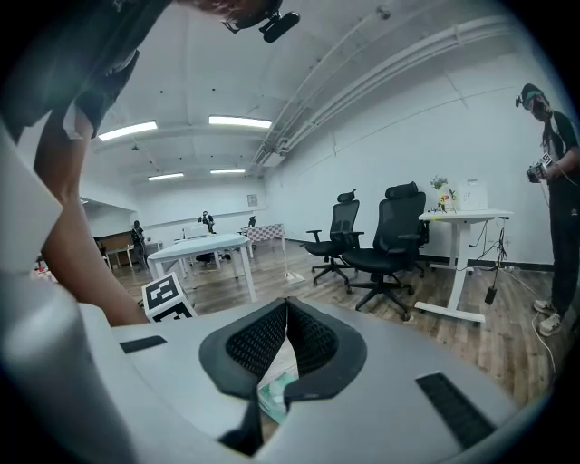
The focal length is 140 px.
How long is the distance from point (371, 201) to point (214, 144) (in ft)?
14.450

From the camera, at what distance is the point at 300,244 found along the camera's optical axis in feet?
13.686

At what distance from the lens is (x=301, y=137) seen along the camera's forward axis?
282.8 cm

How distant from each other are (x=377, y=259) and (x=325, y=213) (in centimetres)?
238.8

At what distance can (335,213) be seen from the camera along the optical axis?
197.8 centimetres

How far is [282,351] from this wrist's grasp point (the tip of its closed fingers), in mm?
992

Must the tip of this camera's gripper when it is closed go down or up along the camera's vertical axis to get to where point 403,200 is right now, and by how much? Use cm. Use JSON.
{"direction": "up", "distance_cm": 36.0}

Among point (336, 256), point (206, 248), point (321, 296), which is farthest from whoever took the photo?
point (336, 256)

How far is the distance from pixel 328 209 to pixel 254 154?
3.404m

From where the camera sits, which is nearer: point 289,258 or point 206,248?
point 206,248

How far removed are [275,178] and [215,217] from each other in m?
2.897

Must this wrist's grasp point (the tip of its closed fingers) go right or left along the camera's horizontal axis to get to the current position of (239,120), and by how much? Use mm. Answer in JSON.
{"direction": "left", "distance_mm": 879}

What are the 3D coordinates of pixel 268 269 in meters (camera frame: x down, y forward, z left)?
(0.686, 2.404, 0.344)

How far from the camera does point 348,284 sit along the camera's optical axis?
52.28 inches

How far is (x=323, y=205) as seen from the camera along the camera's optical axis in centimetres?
326.0

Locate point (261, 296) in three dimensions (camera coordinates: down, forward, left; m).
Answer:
(0.775, 1.522, 0.312)

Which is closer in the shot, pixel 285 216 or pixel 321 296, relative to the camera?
pixel 321 296

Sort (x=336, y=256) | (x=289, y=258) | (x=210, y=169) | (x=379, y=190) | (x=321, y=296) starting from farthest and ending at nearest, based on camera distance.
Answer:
(x=210, y=169) > (x=289, y=258) > (x=379, y=190) > (x=336, y=256) > (x=321, y=296)

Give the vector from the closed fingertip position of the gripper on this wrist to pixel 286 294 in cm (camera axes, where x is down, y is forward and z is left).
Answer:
(68.0, 139.2, 0.5)

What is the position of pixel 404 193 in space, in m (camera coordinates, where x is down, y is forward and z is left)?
(-0.380, 1.100, -1.165)

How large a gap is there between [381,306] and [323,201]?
104.04 inches

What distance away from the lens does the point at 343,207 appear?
184.4cm

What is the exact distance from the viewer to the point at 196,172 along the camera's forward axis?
4.468m

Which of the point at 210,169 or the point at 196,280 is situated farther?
the point at 210,169

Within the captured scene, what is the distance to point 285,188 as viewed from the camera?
4.649m

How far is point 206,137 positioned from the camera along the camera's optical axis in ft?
9.891

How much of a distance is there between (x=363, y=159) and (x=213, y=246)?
2657 millimetres
